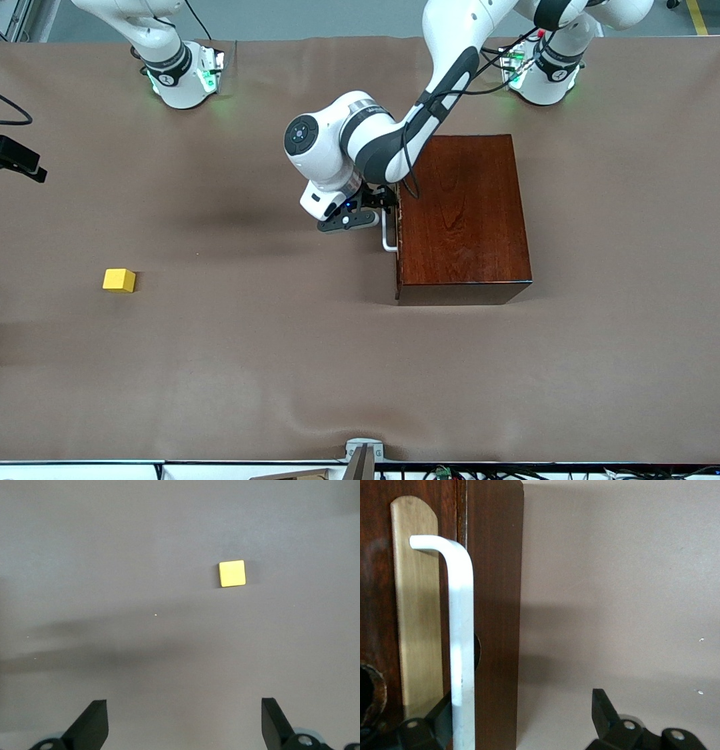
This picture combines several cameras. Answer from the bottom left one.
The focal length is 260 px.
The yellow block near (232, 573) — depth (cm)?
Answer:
52.9
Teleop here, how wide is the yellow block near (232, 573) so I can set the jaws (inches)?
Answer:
2.0
